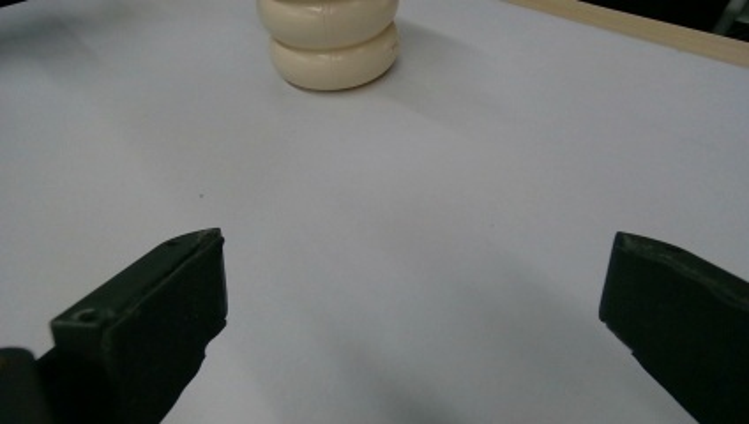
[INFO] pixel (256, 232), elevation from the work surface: 0.00 m.
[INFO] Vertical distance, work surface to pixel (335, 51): 0.03 m.
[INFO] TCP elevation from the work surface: 0.07 m.
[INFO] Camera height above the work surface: 0.16 m.
